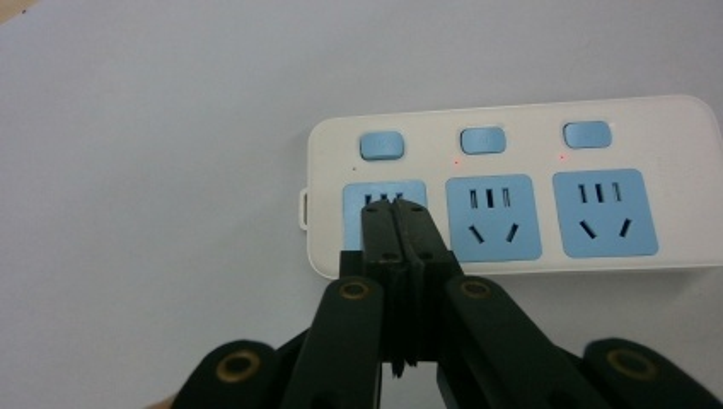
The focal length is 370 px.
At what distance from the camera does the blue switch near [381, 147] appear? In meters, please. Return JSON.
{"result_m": 0.157}
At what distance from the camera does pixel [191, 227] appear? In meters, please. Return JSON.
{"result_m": 0.189}
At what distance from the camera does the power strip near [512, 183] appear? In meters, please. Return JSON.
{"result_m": 0.149}
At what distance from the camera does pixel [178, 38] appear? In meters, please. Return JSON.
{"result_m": 0.220}
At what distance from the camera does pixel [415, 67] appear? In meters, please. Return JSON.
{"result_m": 0.201}
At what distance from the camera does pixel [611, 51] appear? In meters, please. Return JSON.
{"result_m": 0.194}
